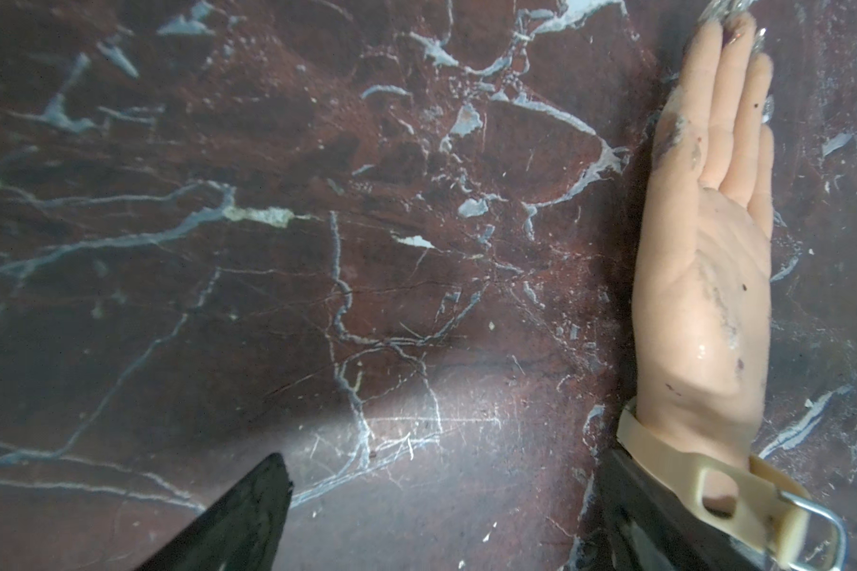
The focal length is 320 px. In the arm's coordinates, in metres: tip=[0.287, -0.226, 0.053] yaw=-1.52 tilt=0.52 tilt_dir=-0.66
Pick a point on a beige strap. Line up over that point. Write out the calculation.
Beige strap: at (760, 482)
Where the gripper would land: (410, 408)
Error right in the image ≈ 0.106 m
Error up in the image ≈ -0.014 m
Image right, in the arm's axes = (cos(yaw), sin(yaw)) = (cos(-1.52), sin(-1.52)) = (0.051, -0.999)
Image up, in the arm's axes = (-sin(yaw), cos(yaw)) = (0.999, 0.051)
Move = error right × image right + error up × image up = 0.106 × (0.051, -0.999) + (-0.014) × (0.999, 0.051) = (-0.009, -0.107) m
Goal = tip + move = (0.287, -0.226) + (-0.009, -0.107) = (0.278, -0.333) m
Length of the move = √((-0.009)² + (-0.107)²) = 0.107 m
Lined up to begin with (within 0.02 m)? 0.107 ≥ 0.02, so no
